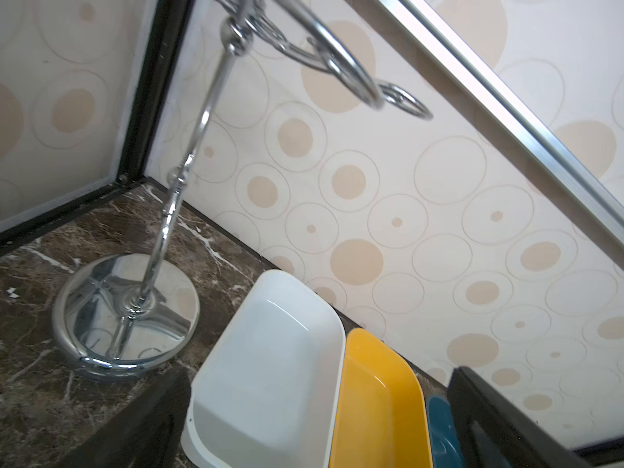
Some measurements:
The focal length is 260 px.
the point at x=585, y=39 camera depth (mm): 307
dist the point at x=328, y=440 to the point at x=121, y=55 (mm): 517
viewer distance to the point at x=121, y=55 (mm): 353
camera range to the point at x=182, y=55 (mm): 404
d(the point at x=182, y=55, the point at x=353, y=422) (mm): 589
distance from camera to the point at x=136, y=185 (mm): 465
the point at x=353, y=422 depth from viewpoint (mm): 398
